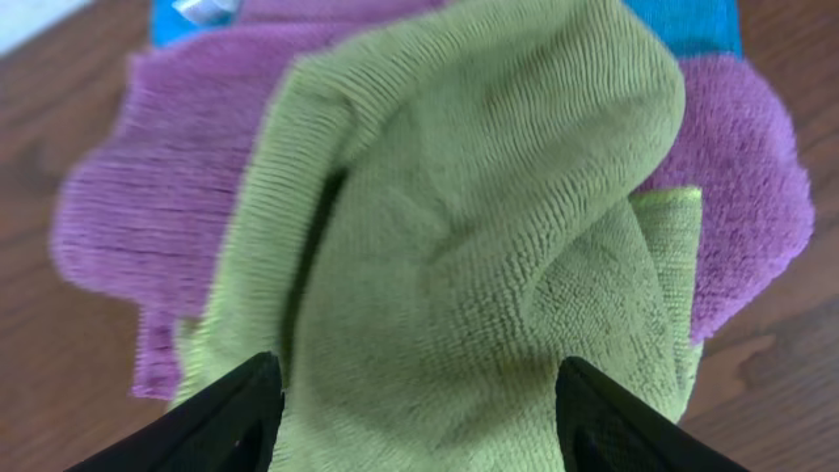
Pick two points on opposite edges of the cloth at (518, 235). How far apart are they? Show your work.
Physical span ~ 14.0 cm
Endpoints: (227, 235), (698, 235)
Apparent span = 698 - 227 = 471 px
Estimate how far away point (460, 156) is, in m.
0.12
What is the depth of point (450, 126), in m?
0.12
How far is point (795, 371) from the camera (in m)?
0.18
